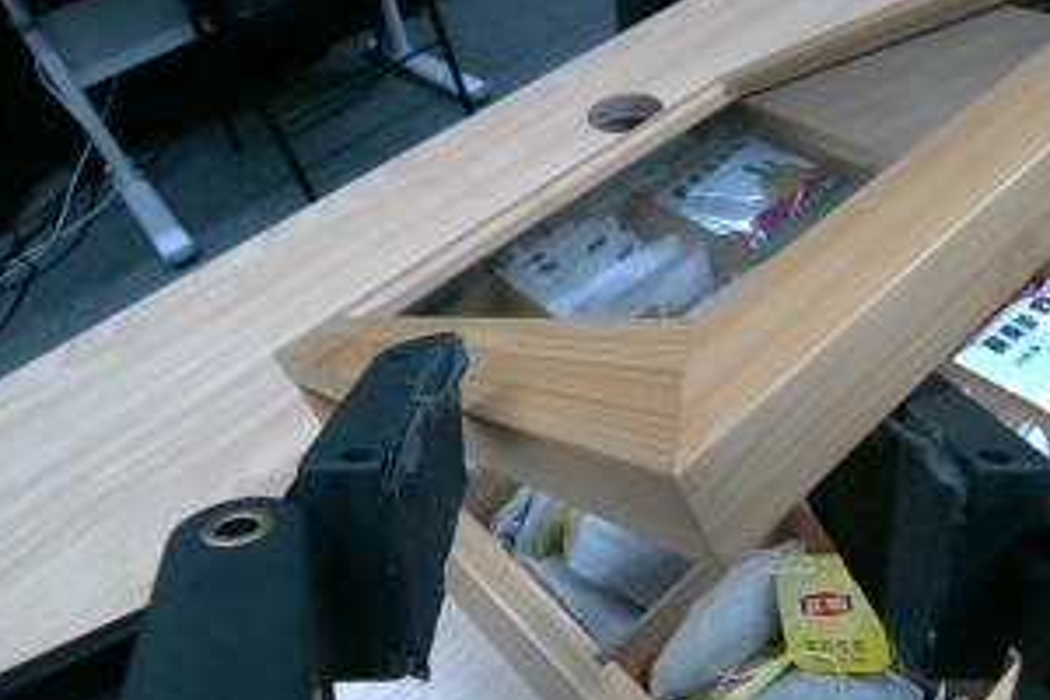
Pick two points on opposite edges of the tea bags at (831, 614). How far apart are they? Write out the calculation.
Real size ≈ 3.3 cm
Edge pixels: (820, 553), (842, 673)
Size in the image = √((842 − 820)² + (673 − 553)²) = 122 px
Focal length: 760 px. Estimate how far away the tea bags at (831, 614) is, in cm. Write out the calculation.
Depth = focal length × real size / size in the image = 760 × 3.3 / 122 = 20.6 cm
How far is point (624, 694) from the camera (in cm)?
18.0
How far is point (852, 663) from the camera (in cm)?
20.3
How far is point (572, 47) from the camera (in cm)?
204.3
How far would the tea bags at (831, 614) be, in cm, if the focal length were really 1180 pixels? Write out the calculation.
Depth = focal length × real size / size in the image = 1180 × 3.3 / 122 = 31.9 cm
